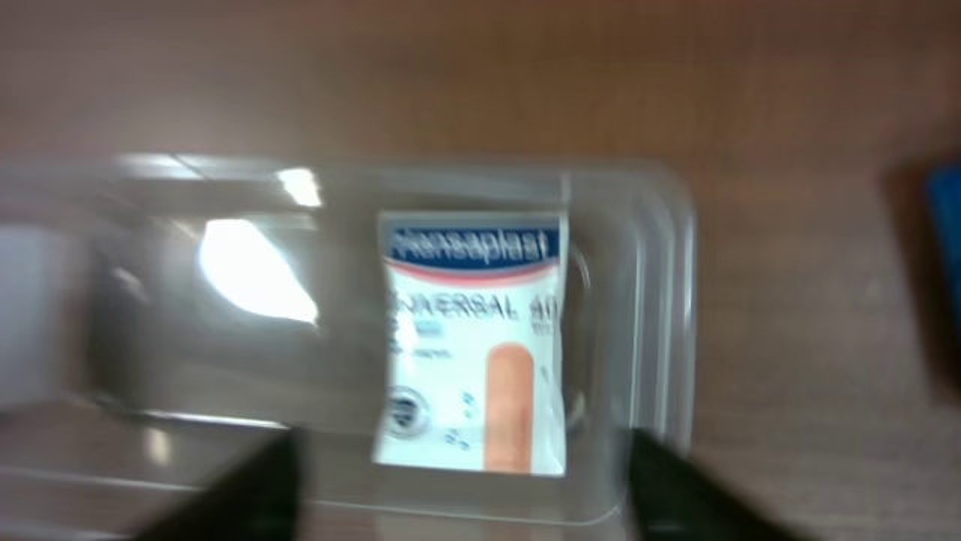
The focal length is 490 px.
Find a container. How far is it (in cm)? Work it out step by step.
Pixel: (185, 358)
Opposite edges: (80, 343), (692, 353)
Span in the image = √((692 − 80)² + (353 − 343)²) = 612 px
Physical span ≈ 32.5 cm
Depth = focal length × physical span ÷ span in the image = 490 × 32.5 ÷ 612 = 26.0 cm
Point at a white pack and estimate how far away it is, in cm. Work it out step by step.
Pixel: (475, 263)
Opposite edges: (469, 469), (474, 212)
Span in the image = √((474 − 469)² + (469 − 212)²) = 257 px
Physical span ≈ 10.7 cm
Depth = focal length × physical span ÷ span in the image = 490 × 10.7 ÷ 257 = 20.4 cm
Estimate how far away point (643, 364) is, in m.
0.23
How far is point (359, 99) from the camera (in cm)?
24.8
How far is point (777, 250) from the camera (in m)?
0.23
